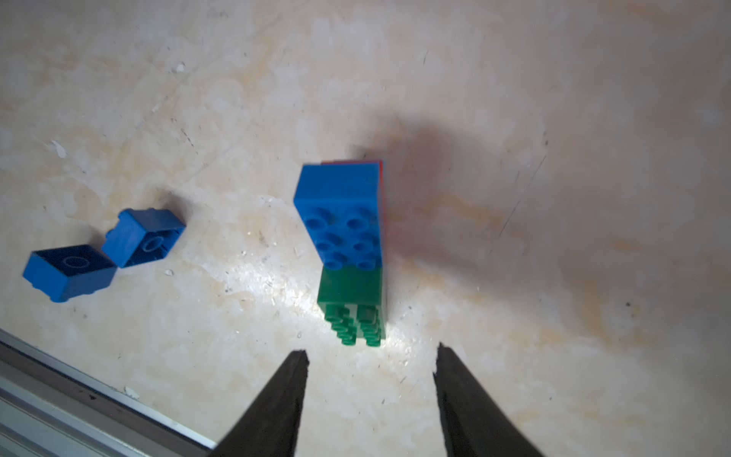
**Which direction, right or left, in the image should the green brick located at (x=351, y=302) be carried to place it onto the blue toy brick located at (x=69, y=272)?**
Left

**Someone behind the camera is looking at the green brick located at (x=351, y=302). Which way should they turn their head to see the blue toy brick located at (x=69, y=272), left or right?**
Left

